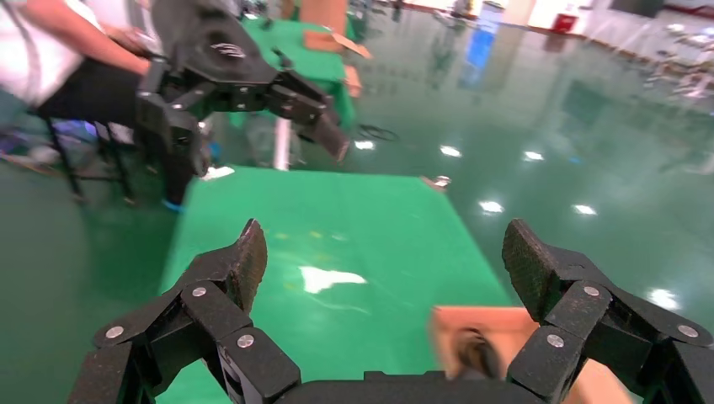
[request] Depth reading at the point at x=252, y=157?
[reply] roughly 236 cm
[request] Judging from the image, how far is the point at x=252, y=157 from the blurred box at x=513, y=323?
[reply] roughly 206 cm
[request] Let me know the depth of the blurred box at x=513, y=323.
[reply] roughly 60 cm
[request] How far from the camera would you say the point at x=698, y=83 is?
[reply] roughly 493 cm
[request] If I'm looking through this camera, how far away is the point at x=409, y=241?
[reply] roughly 76 cm
[request] Tell me how far it is between the point at x=142, y=190 and the point at x=698, y=83.
[reply] roughly 665 cm
[request] Tell me how far into the scene the point at x=479, y=179 sits, measured from the camera.
[reply] roughly 255 cm
